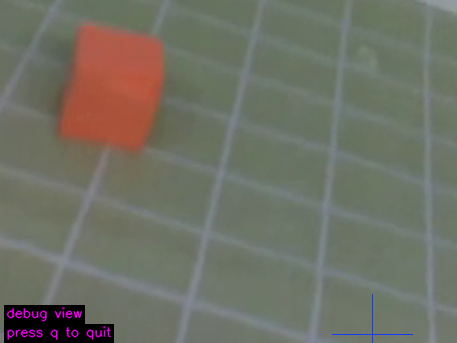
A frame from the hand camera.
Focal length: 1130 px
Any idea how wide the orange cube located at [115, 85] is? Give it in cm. 3.8
